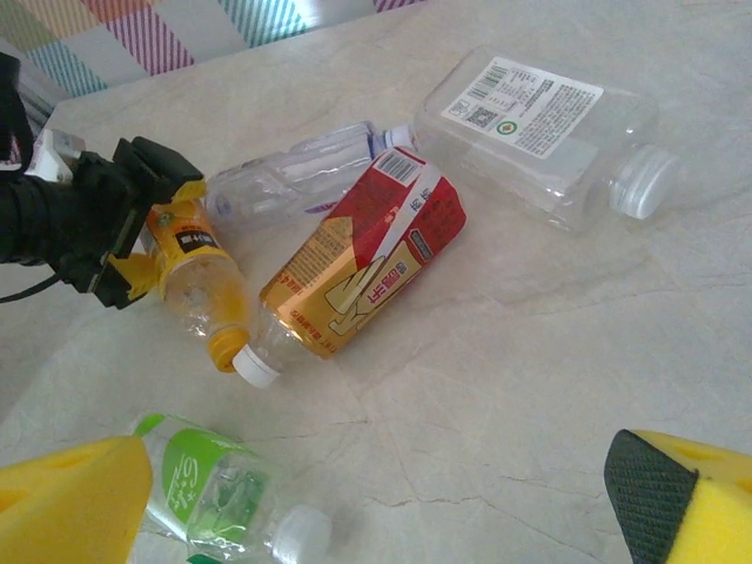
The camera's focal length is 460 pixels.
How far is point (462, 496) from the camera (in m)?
0.257
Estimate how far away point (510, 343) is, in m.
0.285
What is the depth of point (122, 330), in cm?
42.8
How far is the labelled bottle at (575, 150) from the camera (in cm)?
29.5
